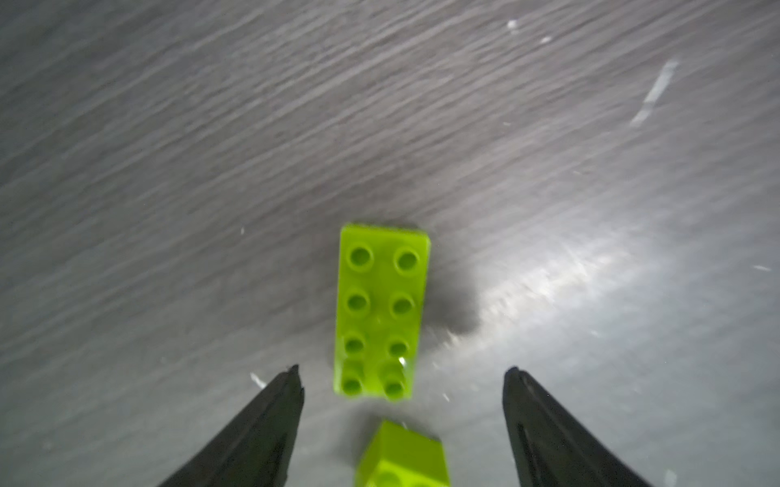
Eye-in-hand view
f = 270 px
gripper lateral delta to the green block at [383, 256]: 5 mm to the left
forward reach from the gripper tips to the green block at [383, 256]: 18 mm
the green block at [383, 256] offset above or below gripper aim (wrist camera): 40 mm up
